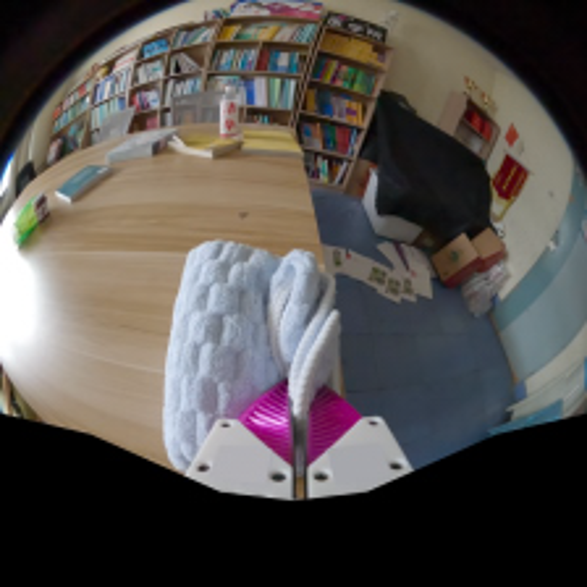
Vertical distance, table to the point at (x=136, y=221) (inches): 0.0
